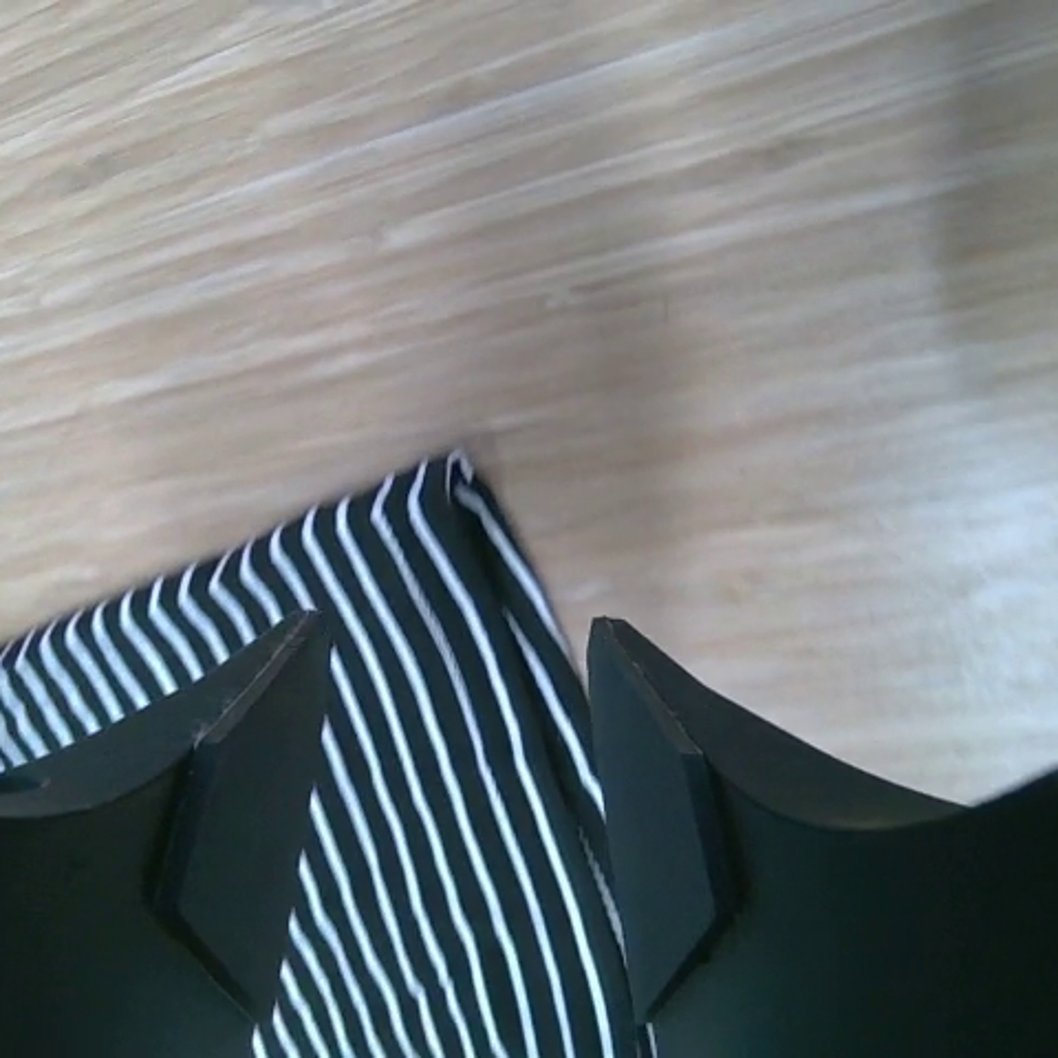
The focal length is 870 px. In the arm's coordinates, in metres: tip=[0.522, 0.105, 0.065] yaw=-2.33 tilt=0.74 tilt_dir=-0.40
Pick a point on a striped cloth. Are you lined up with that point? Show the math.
Striped cloth: pixel (452, 926)
Going straight down, the gripper lands at: (519, 572)
Gap right in the picture ≈ -0.016 m
Gap up in the picture ≈ -0.095 m
Picture right, in the arm's axes = (cos(yaw), sin(yaw)) = (cos(-2.33), sin(-2.33)) = (-0.688, -0.725)
Picture up, in the arm's axes = (-sin(yaw), cos(yaw)) = (0.725, -0.688)
Move = gap right × picture right + gap up × picture up = -0.016 × (-0.688, -0.725) + (-0.095) × (0.725, -0.688) = (-0.058, 0.077) m
Goal = tip + move = (0.522, 0.105) + (-0.058, 0.077) = (0.464, 0.182) m
Distance to move = √((-0.058)² + 0.077²) = 0.096 m
Lined up (within 0.02 m)? 0.096 ≥ 0.02, so no
